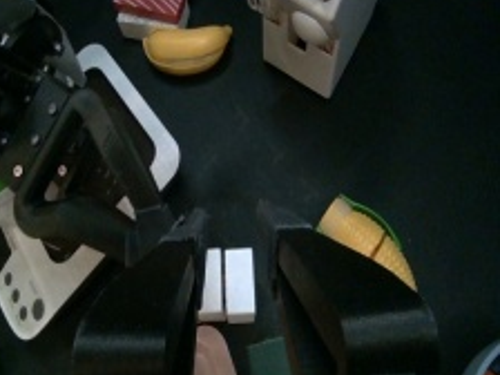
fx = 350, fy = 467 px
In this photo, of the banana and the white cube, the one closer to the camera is the white cube.
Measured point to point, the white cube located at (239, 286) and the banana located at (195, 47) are 7.0 in apart.
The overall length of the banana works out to 3.1 in.
